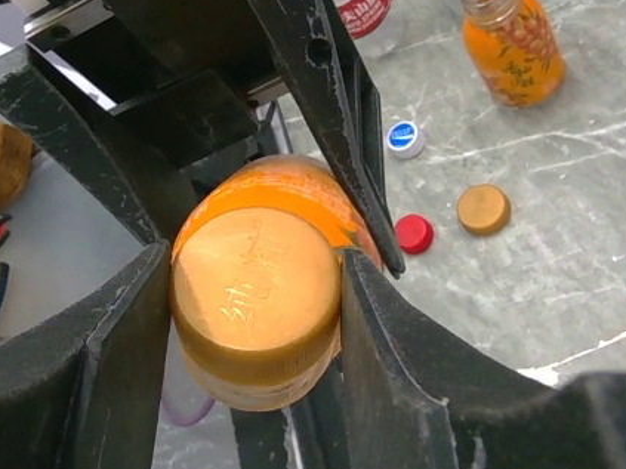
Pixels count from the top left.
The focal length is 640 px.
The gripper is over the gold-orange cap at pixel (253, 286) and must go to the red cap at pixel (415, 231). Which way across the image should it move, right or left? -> Right
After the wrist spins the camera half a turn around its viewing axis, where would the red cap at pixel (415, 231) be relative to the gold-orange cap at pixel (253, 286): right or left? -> Left
